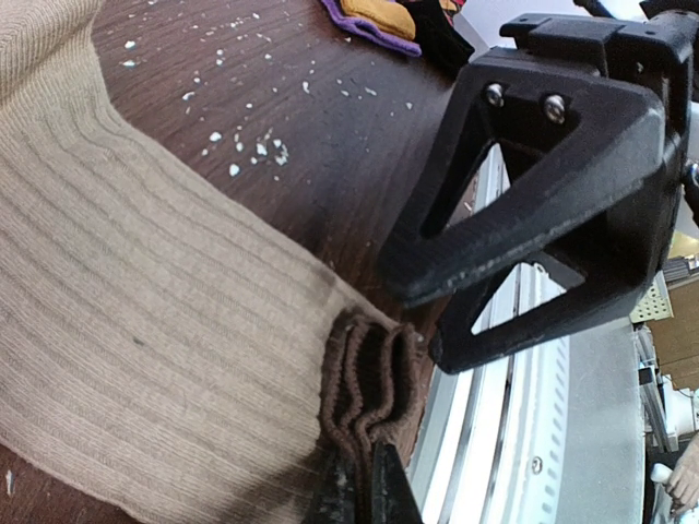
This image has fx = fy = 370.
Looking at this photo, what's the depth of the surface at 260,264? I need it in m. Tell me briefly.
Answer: Roughly 0.096 meters from the viewpoint.
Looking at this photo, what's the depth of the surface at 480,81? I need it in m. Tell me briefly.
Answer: Roughly 0.094 meters from the viewpoint.
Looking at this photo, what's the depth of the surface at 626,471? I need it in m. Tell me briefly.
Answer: Roughly 0.315 meters from the viewpoint.
